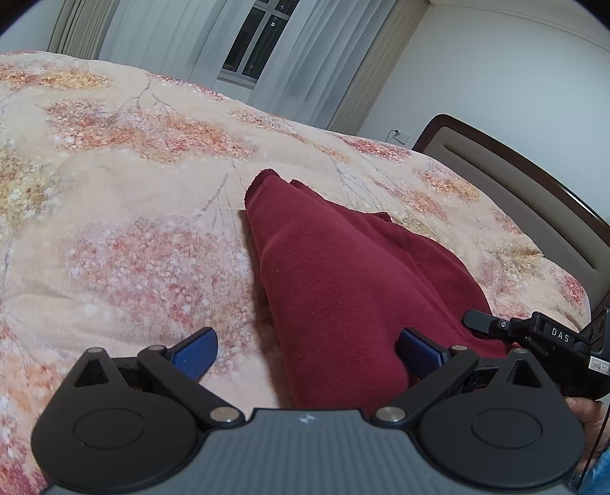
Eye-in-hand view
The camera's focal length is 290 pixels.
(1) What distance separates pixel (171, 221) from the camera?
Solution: 7.2 inches
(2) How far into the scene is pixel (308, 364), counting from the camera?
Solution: 4.9 inches
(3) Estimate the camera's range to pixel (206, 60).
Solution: 70.2 inches
